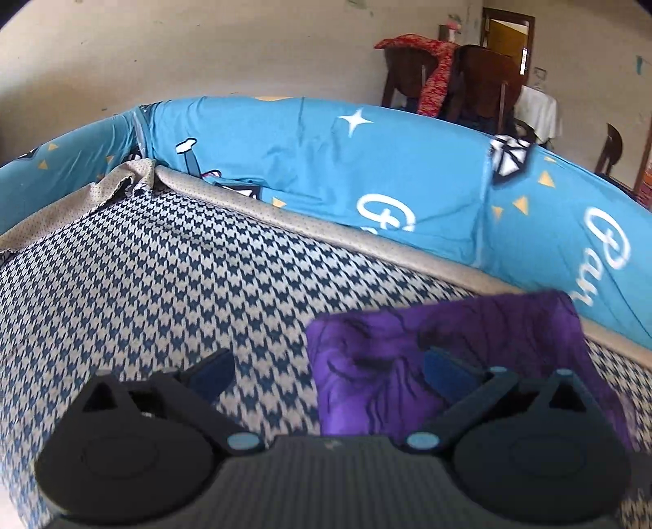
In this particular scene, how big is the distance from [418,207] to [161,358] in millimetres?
331

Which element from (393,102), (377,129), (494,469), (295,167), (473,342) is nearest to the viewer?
(494,469)

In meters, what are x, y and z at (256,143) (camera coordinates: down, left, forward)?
(-0.213, 0.118, 0.427)

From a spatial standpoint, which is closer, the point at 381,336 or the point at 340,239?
the point at 381,336

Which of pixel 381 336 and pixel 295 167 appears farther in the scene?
pixel 295 167

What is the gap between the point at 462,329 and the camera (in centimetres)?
20.9

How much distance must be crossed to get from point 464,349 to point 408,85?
1.61 metres

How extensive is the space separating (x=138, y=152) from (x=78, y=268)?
0.34 metres

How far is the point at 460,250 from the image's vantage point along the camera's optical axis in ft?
1.14

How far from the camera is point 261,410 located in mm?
221

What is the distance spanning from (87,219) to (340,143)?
0.47 metres

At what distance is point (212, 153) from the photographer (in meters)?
0.48

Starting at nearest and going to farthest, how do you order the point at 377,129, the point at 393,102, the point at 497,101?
1. the point at 377,129
2. the point at 497,101
3. the point at 393,102

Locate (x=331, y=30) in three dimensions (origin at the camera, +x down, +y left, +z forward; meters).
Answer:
(-1.252, 0.004, 1.137)

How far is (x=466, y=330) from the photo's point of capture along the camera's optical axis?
0.685 ft

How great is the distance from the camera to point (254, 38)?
3.070 feet

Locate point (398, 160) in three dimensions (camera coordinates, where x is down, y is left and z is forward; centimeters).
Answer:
(-14.9, -8.2, 35.2)

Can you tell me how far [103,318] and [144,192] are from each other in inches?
13.14

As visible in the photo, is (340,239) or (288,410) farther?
(340,239)

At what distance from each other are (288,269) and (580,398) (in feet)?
1.03

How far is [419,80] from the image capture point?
125.5 cm

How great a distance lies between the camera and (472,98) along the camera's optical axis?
109.3 centimetres

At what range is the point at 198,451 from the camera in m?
0.05
